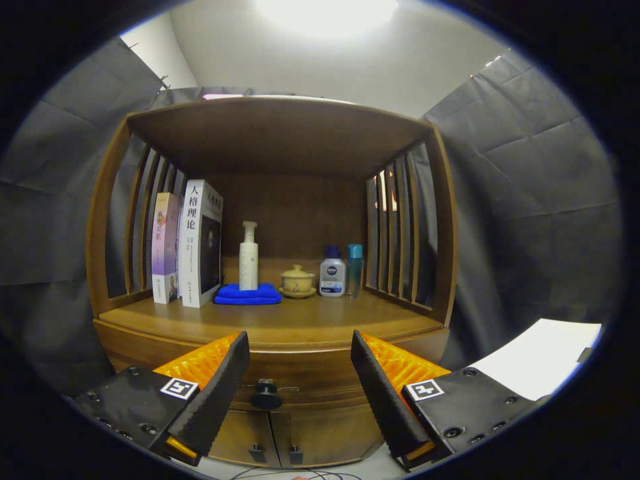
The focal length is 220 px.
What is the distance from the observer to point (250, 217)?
57.5 centimetres

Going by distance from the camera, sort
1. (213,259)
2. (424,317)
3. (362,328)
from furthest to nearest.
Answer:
1. (213,259)
2. (424,317)
3. (362,328)

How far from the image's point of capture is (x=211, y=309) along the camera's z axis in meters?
0.334

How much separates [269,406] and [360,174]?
621 millimetres

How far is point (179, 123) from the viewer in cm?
27.6

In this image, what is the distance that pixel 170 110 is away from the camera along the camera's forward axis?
0.750 ft

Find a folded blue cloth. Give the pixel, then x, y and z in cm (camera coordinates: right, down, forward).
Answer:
(247,294), at (-14.2, 12.2, 40.1)

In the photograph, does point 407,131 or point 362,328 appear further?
point 407,131

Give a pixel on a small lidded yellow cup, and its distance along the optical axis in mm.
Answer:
(298, 281), 465 mm

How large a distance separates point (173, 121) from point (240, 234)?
0.380m

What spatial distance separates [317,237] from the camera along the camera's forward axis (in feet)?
2.001

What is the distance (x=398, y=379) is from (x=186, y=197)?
0.424 meters

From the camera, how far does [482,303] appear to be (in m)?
0.766

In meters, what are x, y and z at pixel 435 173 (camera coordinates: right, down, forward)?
(0.193, -0.128, 0.314)

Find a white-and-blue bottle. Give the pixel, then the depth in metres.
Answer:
[333, 272], 0.508 metres

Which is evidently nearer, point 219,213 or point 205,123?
point 205,123

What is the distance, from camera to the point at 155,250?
0.316 m

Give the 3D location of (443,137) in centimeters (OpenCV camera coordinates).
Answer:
(82.8, -78.8, 112.0)

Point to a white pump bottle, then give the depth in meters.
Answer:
(249, 257), 0.463 meters

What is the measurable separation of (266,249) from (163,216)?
11.84 inches

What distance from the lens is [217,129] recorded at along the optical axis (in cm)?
32.6

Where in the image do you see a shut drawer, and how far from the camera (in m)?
(302, 383), 0.209 m
